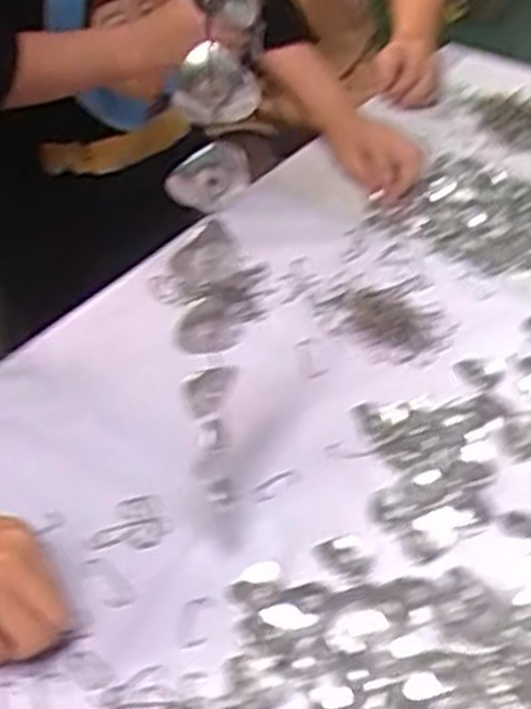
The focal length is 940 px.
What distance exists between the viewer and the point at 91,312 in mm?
800

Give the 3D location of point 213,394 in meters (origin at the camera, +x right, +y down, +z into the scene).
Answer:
(-0.030, 0.023, 0.535)

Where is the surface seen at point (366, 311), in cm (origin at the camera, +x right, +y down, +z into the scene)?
(8.9, -3.8, 83.0)

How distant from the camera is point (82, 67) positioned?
855mm

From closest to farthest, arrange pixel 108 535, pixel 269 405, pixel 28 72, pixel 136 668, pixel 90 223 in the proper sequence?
1. pixel 136 668
2. pixel 108 535
3. pixel 269 405
4. pixel 28 72
5. pixel 90 223

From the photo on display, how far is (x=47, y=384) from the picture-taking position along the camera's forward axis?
730 millimetres

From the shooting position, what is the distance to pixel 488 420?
732 mm

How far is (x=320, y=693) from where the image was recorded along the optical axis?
21.51 inches

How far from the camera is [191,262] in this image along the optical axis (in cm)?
47.4

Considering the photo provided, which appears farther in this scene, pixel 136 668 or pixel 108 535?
pixel 108 535

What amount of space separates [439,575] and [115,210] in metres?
0.57

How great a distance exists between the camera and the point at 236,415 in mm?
718

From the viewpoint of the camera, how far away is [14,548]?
52.1cm

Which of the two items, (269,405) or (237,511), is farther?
(269,405)

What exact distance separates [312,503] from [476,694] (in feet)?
0.56

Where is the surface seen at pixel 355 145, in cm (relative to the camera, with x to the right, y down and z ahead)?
(9.7, -22.7, 102.2)

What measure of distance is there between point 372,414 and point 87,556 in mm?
246

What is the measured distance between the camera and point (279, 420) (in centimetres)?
72.2

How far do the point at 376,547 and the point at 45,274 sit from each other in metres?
0.61

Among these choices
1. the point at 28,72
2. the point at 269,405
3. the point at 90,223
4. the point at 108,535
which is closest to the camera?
the point at 108,535

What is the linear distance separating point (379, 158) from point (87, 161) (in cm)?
30.8

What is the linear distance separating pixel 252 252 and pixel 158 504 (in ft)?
1.03

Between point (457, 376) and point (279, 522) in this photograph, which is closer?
point (279, 522)
